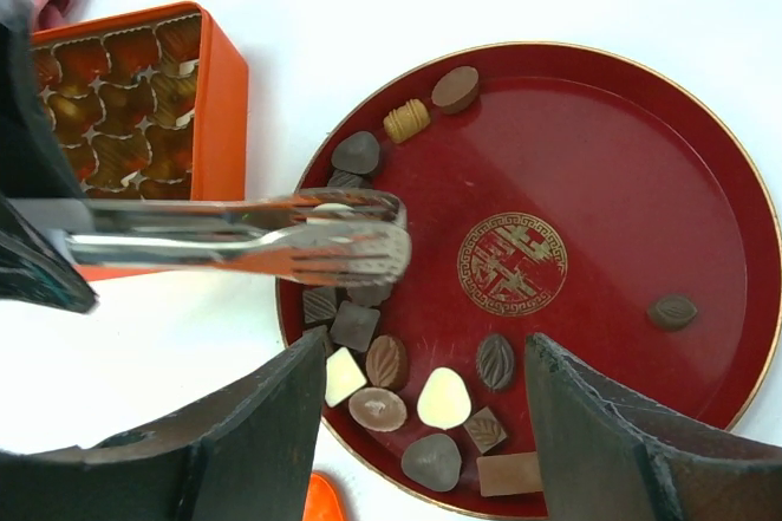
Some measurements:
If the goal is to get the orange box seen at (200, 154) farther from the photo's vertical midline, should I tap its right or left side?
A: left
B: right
B
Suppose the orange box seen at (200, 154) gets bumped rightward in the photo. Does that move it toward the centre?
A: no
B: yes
B
